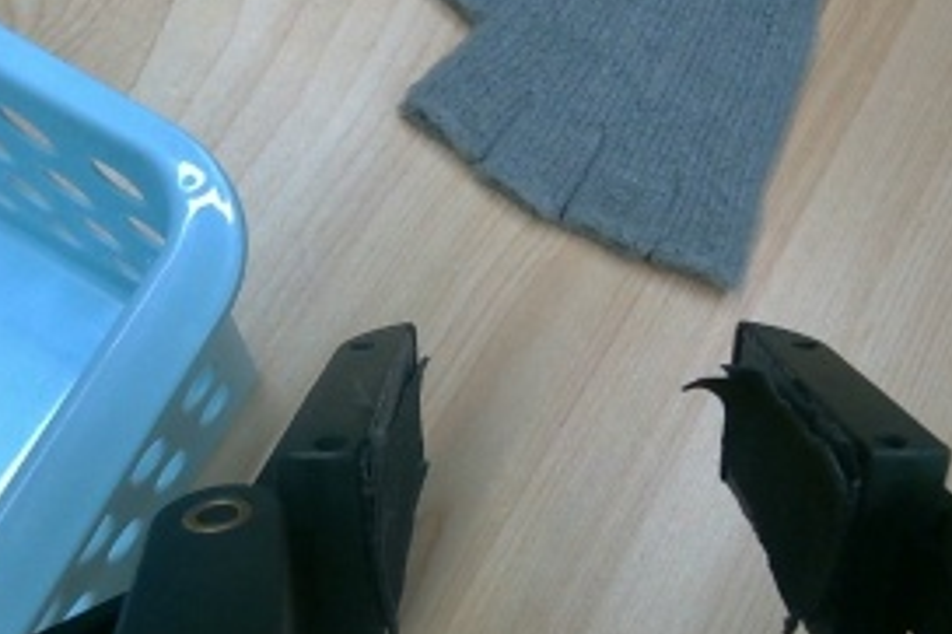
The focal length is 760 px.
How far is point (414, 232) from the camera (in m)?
0.186
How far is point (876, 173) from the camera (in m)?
0.213
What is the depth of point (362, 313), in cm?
18.0
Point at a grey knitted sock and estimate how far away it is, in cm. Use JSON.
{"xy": [610, 96], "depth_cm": 20.1}
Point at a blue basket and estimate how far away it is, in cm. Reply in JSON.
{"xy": [15, 366], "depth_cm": 16.3}
